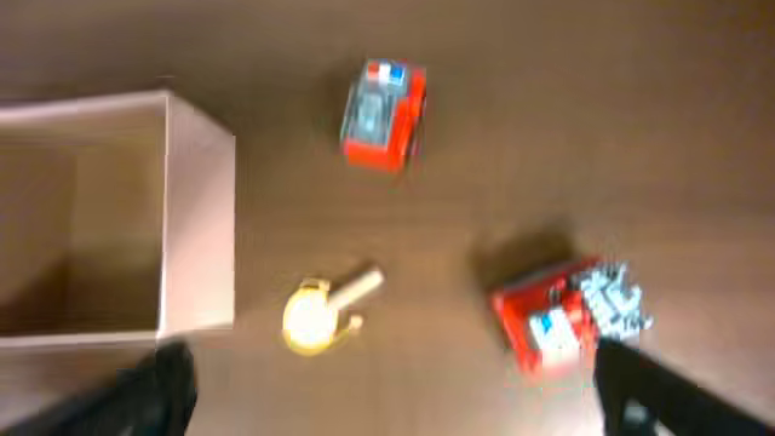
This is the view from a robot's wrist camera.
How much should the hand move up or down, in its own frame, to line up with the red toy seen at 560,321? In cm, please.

Down: 10.9 cm.

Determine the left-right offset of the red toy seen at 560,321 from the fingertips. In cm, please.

Right: 12.2 cm.

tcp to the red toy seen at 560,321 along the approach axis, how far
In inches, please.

5.8 in.

